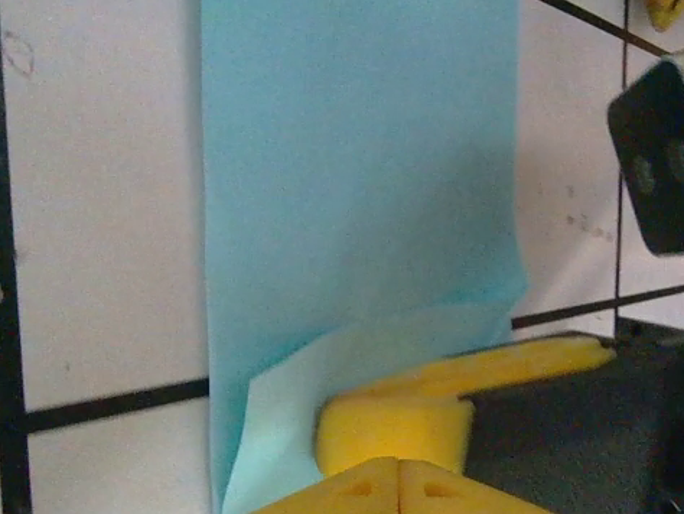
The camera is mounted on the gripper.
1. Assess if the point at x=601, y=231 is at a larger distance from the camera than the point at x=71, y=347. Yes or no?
yes
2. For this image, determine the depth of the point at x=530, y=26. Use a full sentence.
The range from the camera to the point at x=530, y=26 is 0.169 m.
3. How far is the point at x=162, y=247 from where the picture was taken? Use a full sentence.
The distance from the camera to the point at x=162, y=247 is 0.103 m.
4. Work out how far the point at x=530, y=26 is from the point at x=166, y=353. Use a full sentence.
Going straight from the point at x=530, y=26 to the point at x=166, y=353 covers 0.139 m.
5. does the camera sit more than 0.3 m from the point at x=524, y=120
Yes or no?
no
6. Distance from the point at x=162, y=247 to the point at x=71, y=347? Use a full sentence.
The straight-line distance between the point at x=71, y=347 and the point at x=162, y=247 is 0.022 m.
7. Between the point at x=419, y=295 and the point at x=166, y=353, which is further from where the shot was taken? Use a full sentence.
Comparing how far the point at x=166, y=353 and the point at x=419, y=295 are from the camera, the farther is the point at x=419, y=295.
